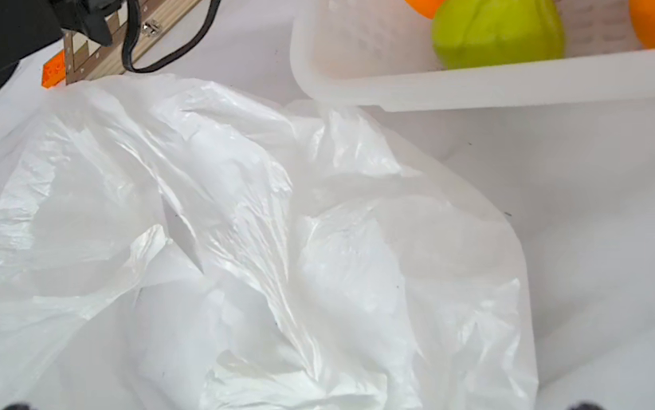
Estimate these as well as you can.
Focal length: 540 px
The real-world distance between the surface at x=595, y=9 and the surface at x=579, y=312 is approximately 6.3 in.
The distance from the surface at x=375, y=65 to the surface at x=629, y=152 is 5.6 in.
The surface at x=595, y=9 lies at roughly 12.2 in from the camera.
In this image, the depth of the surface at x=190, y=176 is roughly 10.5 in.
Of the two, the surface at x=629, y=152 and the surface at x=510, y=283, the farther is the surface at x=629, y=152.
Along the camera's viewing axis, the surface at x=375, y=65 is 12.6 in out.
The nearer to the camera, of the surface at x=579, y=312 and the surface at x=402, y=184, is the surface at x=402, y=184.
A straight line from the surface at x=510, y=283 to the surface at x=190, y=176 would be 6.2 in long.
